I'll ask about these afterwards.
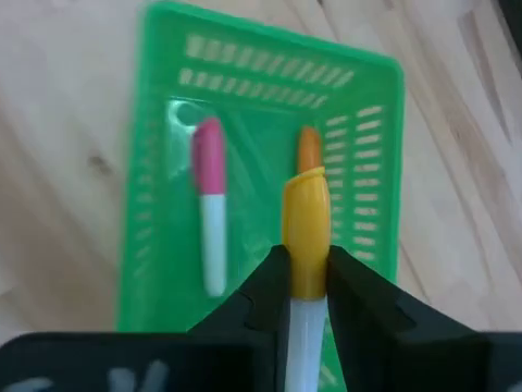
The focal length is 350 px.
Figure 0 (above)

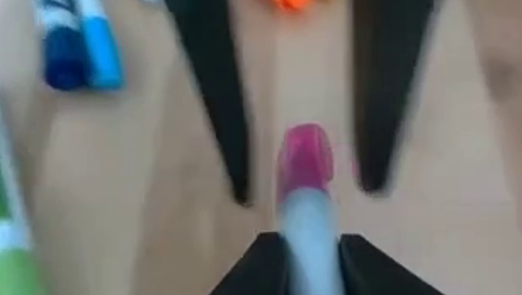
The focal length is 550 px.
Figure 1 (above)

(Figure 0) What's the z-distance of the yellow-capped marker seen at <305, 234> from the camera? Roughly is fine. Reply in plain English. The photo places the yellow-capped marker seen at <305, 234> at a depth of 0.10m.
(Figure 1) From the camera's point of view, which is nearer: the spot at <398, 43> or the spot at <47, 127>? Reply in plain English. In the comparison between the spot at <398, 43> and the spot at <47, 127>, the closer to the camera is the spot at <398, 43>.
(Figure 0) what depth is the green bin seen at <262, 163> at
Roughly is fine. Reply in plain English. Measured from the camera, the green bin seen at <262, 163> is 0.19m away.
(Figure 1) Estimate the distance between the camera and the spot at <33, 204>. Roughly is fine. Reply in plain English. From the lens, the spot at <33, 204> is about 0.20m away.
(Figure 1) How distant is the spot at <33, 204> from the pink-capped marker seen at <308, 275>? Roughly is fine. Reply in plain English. The distance separating the pink-capped marker seen at <308, 275> and the spot at <33, 204> is roughly 0.14m.
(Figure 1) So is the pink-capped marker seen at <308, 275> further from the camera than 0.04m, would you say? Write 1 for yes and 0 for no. 1
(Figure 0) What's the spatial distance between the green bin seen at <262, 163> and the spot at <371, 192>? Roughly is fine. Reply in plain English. Straight-line distance, the green bin seen at <262, 163> to the spot at <371, 192>: 0.06m.
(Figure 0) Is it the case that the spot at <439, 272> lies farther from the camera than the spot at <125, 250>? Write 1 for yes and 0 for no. 1
